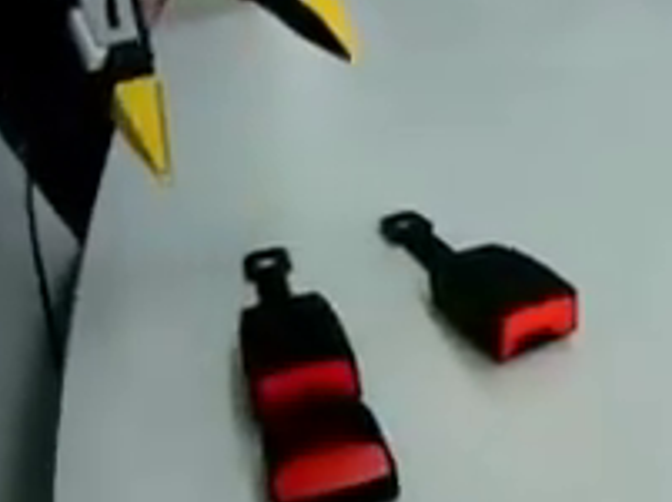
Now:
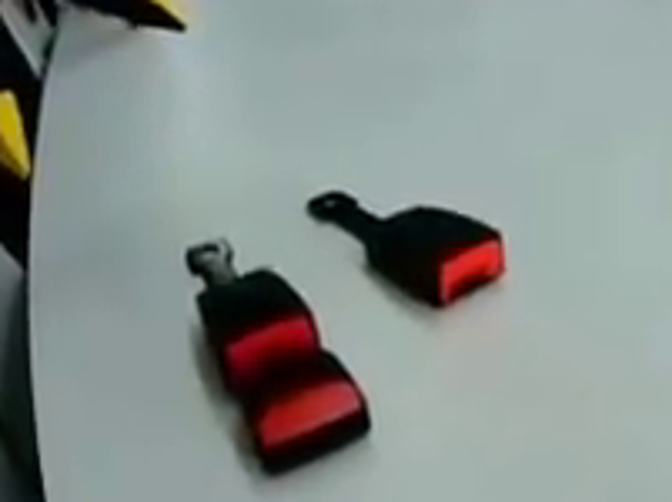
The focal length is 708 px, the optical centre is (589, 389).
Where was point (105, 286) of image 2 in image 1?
[157, 283]
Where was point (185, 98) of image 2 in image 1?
[283, 90]
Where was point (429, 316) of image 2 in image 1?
[486, 371]
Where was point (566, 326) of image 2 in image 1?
[634, 403]
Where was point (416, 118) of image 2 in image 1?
[513, 140]
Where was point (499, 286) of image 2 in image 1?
[567, 345]
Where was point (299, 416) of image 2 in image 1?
[321, 474]
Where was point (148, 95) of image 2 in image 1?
[243, 82]
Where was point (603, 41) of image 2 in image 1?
out of view
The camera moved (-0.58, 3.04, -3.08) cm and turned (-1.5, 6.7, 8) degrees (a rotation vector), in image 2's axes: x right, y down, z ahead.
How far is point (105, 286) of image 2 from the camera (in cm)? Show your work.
In image 1: (157, 283)
Lens distortion: too large to triangulate
Estimated depth ≈ 35.5 cm
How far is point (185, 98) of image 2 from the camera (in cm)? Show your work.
In image 1: (283, 90)
Lens distortion: too large to triangulate
Estimated depth ≈ 60.0 cm
